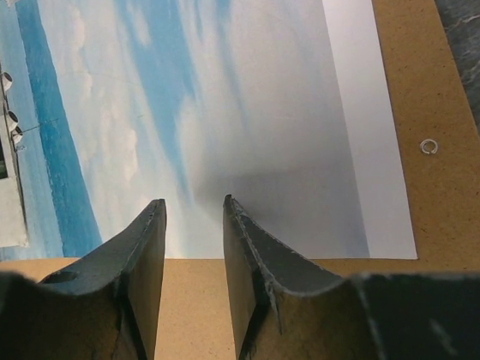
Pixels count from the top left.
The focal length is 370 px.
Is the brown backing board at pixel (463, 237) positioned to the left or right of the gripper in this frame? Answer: Easy: right.
